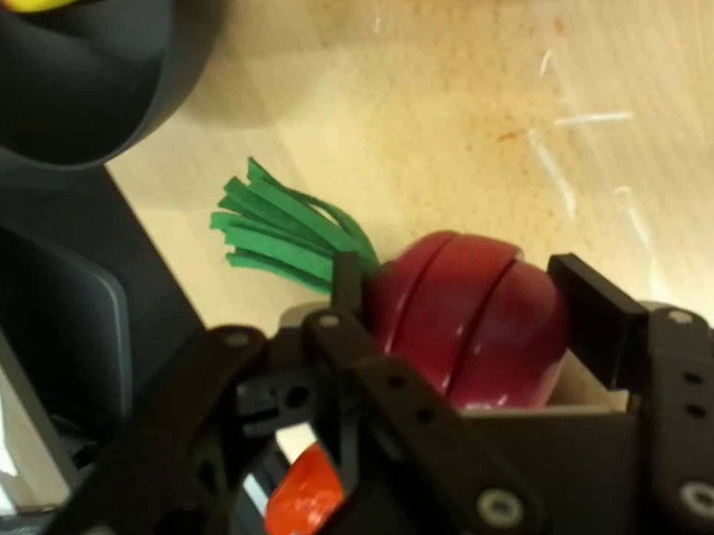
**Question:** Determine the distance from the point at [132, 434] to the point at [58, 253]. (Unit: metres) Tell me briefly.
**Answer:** That's roughly 1.062 m.

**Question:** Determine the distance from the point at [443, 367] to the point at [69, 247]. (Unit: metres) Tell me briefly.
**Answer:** That's roughly 1.053 m.

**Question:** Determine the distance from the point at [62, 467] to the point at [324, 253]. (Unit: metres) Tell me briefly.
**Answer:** That's roughly 0.923 m.

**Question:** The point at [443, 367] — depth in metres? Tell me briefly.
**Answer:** 0.127 m.

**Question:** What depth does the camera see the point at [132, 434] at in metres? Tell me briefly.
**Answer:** I'd say 0.087 m.

